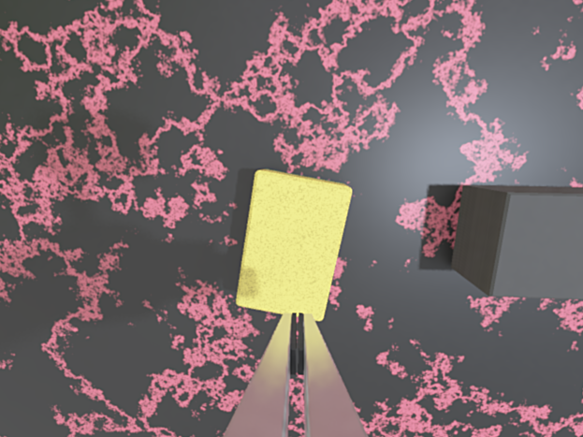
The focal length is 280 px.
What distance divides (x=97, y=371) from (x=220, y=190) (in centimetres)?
19.1

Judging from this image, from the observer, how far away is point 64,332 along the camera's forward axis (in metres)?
0.23

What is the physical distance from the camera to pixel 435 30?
0.17m

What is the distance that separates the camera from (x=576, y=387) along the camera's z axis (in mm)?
215

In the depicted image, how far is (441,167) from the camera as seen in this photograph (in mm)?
186

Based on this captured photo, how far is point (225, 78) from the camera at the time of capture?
18.2cm

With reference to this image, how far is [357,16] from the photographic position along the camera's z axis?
171 mm

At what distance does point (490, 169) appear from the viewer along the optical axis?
0.18 m

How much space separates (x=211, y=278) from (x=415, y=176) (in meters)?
0.16

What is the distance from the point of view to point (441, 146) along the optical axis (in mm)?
184

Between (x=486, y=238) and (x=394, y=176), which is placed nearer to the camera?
(x=486, y=238)

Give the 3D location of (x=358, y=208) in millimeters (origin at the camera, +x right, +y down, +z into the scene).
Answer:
(48, -7, 195)

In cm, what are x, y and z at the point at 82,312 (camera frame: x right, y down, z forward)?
(-16.7, 7.5, 22.5)

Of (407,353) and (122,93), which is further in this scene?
(407,353)

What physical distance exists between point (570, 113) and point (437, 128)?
0.08 m

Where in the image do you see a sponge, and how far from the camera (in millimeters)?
(292, 242), 173 millimeters

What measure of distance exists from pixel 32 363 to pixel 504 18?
1.413 ft

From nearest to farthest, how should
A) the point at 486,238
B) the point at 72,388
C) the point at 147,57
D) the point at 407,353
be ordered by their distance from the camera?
the point at 486,238 → the point at 147,57 → the point at 407,353 → the point at 72,388
